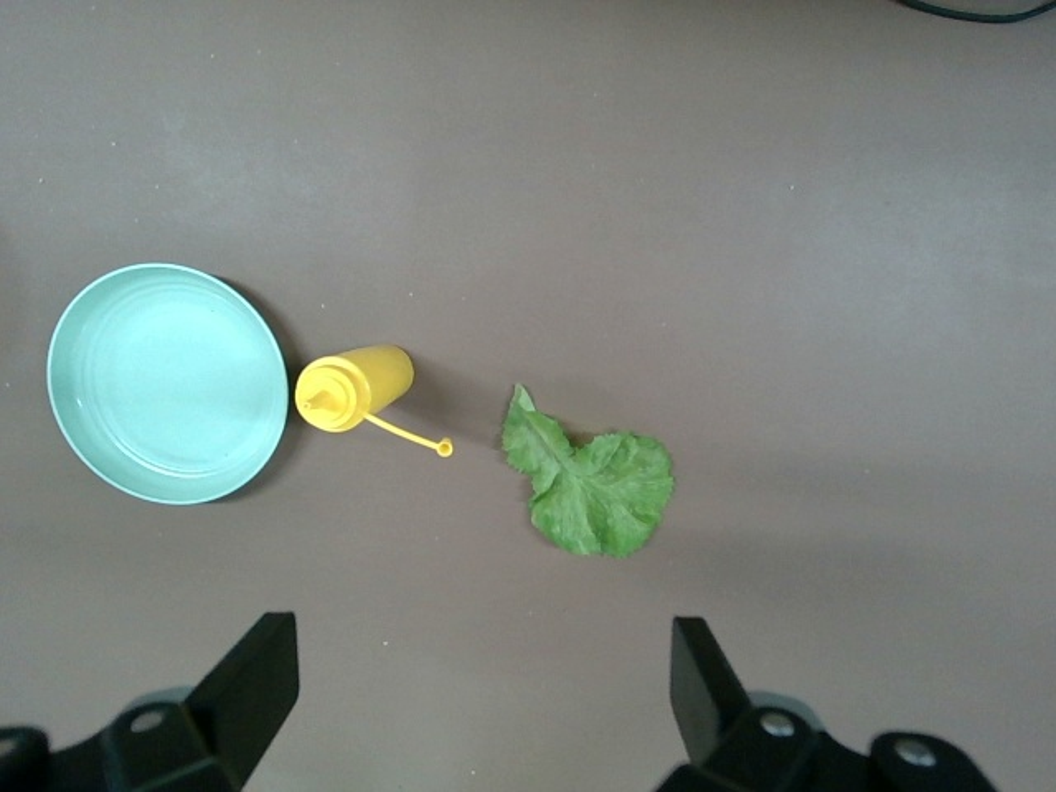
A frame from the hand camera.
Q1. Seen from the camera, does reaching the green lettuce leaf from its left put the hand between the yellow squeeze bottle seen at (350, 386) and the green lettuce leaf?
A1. yes

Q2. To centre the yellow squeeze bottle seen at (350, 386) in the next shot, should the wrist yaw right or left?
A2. left

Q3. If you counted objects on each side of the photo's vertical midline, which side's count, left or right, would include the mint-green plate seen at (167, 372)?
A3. left

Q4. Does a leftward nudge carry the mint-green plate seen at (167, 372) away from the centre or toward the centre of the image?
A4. away from the centre

